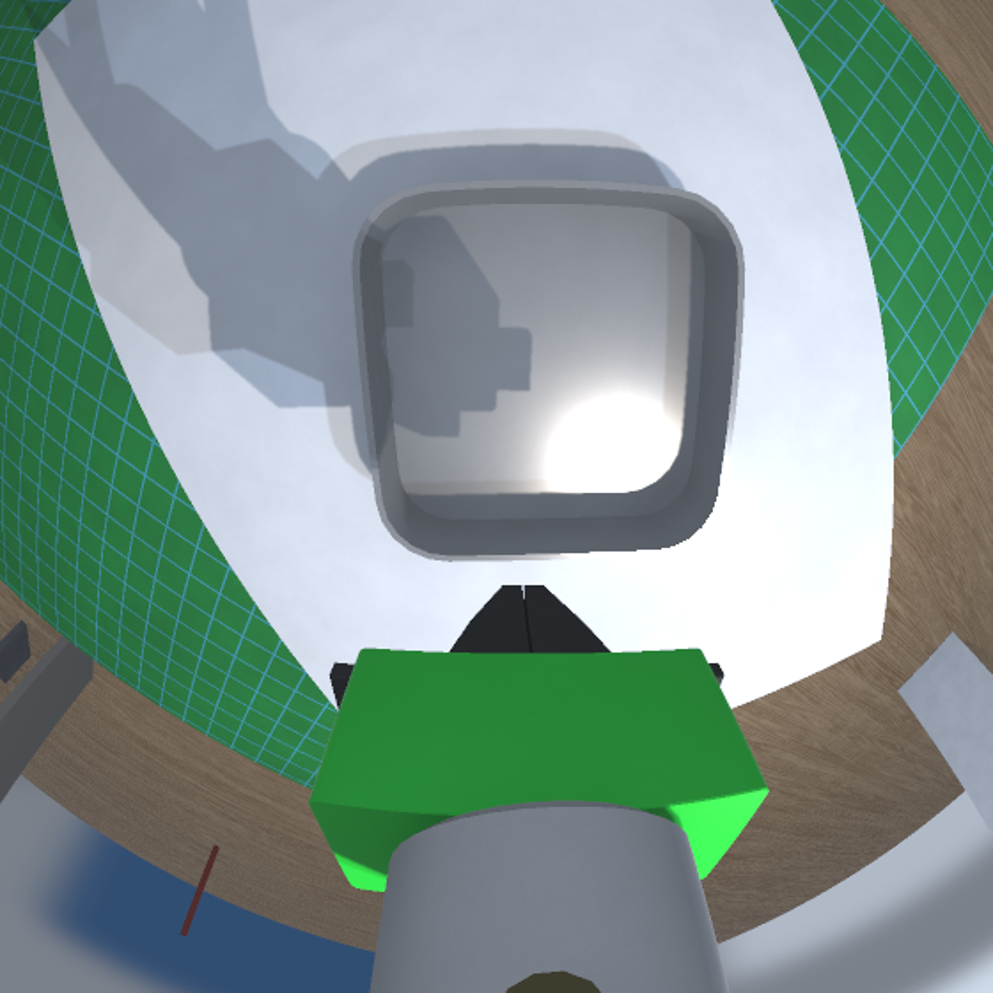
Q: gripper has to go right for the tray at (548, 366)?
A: yes
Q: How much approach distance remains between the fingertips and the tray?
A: 3.2 in
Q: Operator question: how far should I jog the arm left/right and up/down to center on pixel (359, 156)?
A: 2.8 in to the left / 6.6 in up
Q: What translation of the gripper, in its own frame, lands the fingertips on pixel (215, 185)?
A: 5.8 in to the left / 6.6 in up / 3.3 in forward
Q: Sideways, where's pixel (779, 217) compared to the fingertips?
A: 5.0 in to the right
